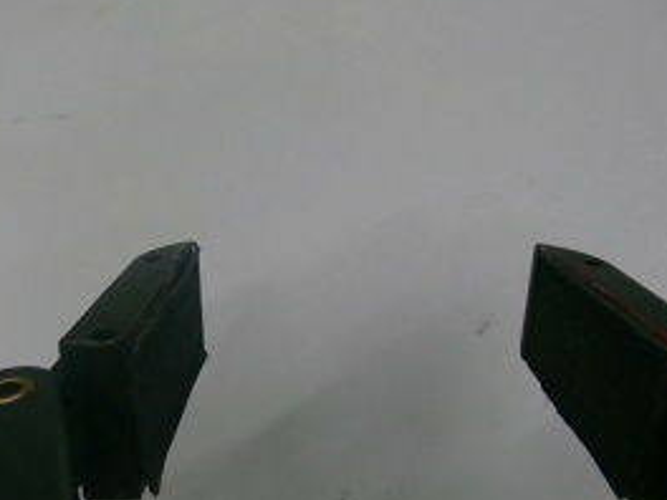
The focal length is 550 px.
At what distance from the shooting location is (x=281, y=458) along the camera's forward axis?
11.6 centimetres

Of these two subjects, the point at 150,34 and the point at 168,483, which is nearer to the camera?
the point at 168,483

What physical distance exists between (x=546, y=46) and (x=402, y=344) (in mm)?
146

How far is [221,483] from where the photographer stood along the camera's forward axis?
11.2 cm

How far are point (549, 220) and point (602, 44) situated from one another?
0.335 ft

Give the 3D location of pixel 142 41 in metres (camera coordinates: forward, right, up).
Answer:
(0.211, -0.075, 0.082)

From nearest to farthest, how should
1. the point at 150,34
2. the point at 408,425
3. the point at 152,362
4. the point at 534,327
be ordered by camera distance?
the point at 152,362
the point at 534,327
the point at 408,425
the point at 150,34

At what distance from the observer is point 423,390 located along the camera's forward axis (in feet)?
0.42

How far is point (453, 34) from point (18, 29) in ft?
0.57

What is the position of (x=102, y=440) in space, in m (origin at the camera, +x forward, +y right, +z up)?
(0.068, -0.029, -0.024)

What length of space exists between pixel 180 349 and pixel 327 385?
0.05 meters

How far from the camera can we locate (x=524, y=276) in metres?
0.15

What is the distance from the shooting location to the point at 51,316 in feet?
0.44

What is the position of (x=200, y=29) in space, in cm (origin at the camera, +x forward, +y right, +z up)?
(21.7, -5.3, 8.9)

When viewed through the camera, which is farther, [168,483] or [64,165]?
[64,165]

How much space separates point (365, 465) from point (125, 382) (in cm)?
6.6

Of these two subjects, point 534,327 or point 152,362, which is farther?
point 534,327

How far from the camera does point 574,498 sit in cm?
11.3

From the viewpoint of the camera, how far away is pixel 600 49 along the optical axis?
215 mm

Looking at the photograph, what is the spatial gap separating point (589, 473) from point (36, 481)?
109 millimetres

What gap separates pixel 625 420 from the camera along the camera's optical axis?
0.07 meters

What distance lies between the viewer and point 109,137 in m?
0.18

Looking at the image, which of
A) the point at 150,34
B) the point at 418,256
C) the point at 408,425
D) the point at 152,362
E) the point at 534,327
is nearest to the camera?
the point at 152,362
